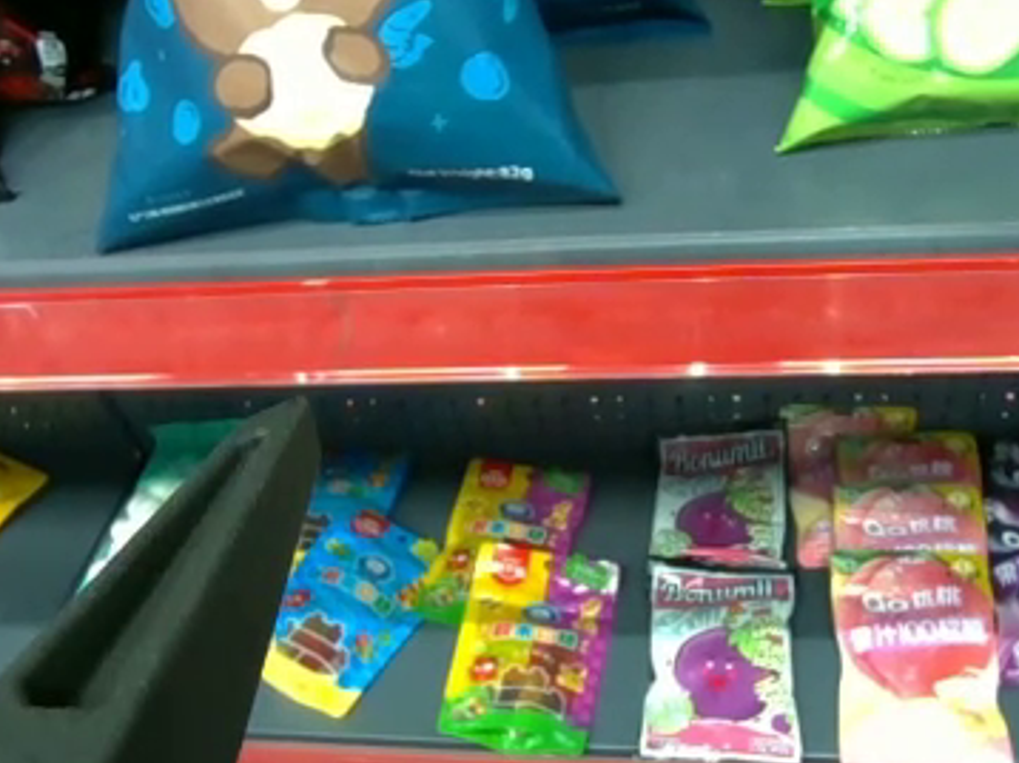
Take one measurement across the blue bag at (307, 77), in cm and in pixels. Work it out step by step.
True size ≈ 16.9 cm
Edge pixels: (118, 96), (554, 53)
Apparent size = √((554 − 118)² + (96 − 53)²) = 438 px
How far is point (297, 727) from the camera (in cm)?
68.0
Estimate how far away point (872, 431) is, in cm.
78.3
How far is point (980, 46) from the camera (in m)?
0.347
